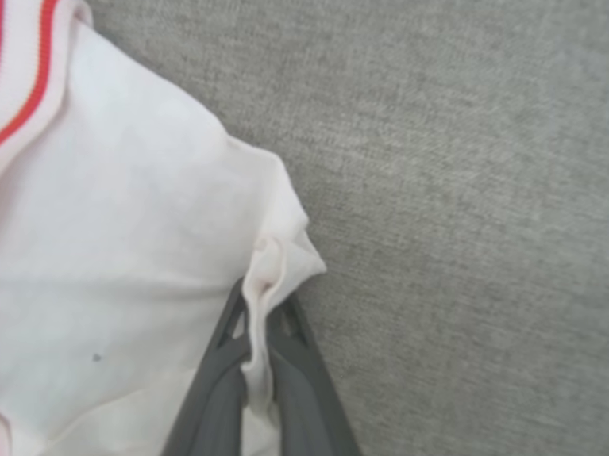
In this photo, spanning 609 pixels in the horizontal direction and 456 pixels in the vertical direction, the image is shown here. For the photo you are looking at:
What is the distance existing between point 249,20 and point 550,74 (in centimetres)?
7.2

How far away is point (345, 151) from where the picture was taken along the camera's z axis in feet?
0.311

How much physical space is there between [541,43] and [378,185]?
52 mm

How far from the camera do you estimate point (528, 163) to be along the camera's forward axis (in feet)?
0.327

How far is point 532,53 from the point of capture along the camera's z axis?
0.099 meters

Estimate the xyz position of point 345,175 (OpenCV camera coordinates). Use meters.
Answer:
(0.009, -0.012, 0.095)

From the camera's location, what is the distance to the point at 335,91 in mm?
94

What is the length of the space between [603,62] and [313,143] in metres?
0.072

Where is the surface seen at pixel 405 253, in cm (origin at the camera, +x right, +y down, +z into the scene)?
(2.3, 0.6, 9.7)

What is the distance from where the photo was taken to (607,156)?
102 millimetres

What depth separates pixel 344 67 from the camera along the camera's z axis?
3.71 inches

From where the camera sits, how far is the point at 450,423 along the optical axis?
100 millimetres

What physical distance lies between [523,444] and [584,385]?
0.067ft

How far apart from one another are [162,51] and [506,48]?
0.082 meters

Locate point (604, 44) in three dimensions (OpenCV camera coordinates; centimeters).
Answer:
(7.2, -4.4, 10.1)

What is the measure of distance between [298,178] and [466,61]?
48 mm

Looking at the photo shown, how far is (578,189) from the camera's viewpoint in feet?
0.331

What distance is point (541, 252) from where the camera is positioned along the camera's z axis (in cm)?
10.0
